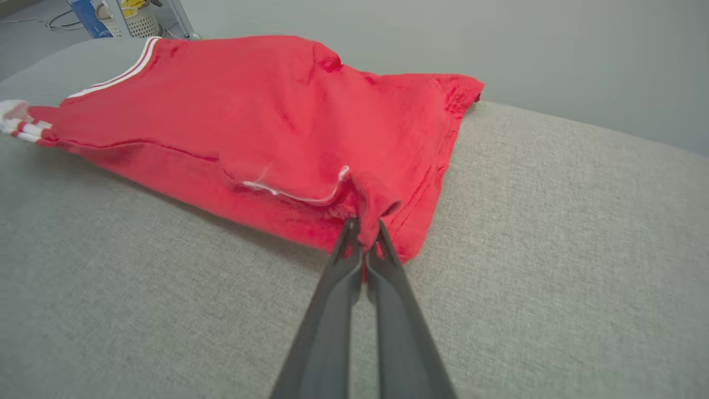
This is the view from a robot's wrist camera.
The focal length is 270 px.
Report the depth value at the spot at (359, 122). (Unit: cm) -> Around 24.3 cm
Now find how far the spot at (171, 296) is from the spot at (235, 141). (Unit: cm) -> Around 13.0 cm
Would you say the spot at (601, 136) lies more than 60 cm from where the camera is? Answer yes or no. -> No
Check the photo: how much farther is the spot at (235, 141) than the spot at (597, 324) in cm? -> Around 8.0 cm
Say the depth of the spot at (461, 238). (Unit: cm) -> Around 19.3 cm
